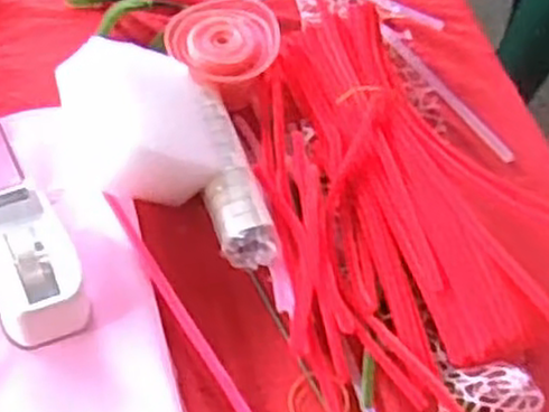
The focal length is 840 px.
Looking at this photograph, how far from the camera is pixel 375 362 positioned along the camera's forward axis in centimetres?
53.0

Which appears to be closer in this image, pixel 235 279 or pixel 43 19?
pixel 235 279

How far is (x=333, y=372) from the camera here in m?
0.531

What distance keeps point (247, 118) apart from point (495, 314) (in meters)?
0.234

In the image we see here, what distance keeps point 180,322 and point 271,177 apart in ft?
0.431

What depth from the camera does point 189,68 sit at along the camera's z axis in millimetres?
611

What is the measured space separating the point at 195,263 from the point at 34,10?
0.851ft

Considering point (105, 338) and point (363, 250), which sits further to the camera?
point (363, 250)

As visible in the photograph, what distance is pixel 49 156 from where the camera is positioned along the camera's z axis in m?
0.595

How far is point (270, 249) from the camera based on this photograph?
1.837 feet

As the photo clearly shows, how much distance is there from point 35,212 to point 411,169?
259 millimetres

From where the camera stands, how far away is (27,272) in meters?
0.494

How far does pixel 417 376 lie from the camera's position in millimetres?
518

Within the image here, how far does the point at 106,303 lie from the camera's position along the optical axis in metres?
0.528

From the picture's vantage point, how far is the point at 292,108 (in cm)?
64.4

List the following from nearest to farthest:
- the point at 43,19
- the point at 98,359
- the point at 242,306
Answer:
the point at 98,359 < the point at 242,306 < the point at 43,19

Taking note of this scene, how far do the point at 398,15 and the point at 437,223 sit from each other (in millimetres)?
231

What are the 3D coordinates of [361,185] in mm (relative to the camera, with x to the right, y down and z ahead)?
(61, -15, 595)

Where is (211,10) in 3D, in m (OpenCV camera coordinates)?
(-0.049, -0.152, 0.649)

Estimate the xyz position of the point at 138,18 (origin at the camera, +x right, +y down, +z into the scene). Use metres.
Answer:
(-0.112, -0.154, 0.684)

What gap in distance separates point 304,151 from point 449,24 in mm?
207

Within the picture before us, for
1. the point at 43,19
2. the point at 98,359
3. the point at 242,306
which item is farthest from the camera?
the point at 43,19

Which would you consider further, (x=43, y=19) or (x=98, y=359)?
(x=43, y=19)
